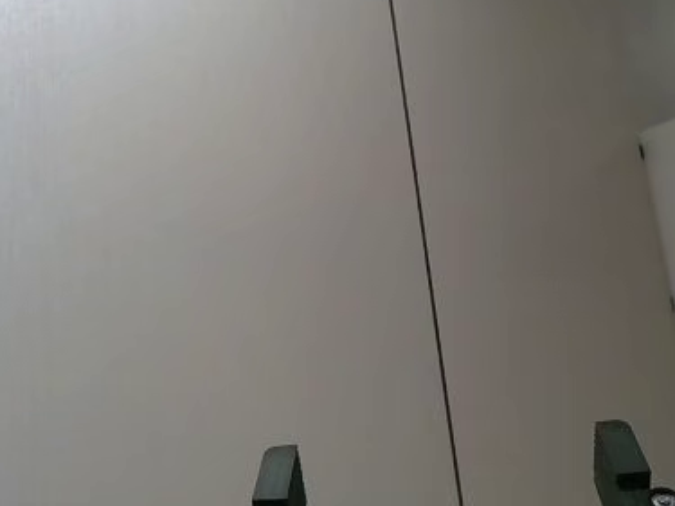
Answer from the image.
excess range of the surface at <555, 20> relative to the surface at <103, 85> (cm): 38.2
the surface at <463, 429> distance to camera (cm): 58.0
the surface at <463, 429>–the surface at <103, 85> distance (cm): 37.4
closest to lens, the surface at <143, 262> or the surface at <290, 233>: surface at <143, 262>
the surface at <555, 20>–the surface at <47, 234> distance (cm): 67.4
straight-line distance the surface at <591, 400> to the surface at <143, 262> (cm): 46.8
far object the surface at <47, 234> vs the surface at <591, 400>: surface at <591, 400>
